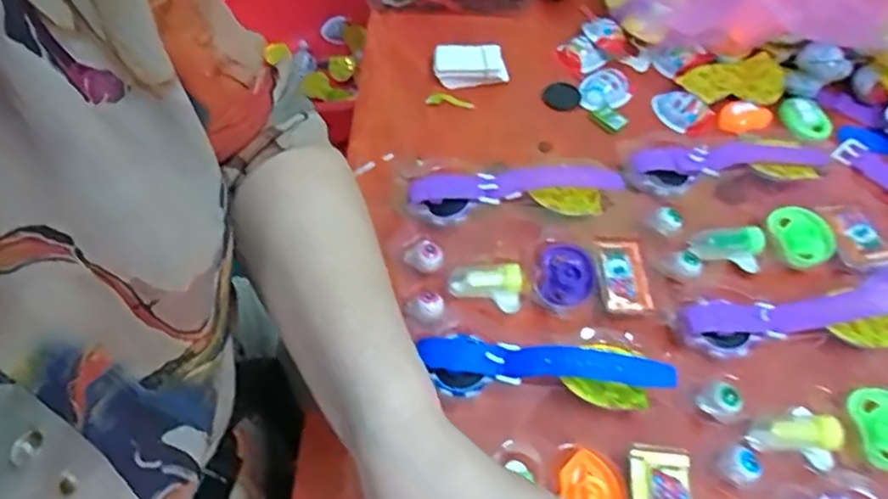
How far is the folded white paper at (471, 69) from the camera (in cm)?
54.0
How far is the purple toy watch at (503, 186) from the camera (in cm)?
44.5
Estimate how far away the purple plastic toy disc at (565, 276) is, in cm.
41.8
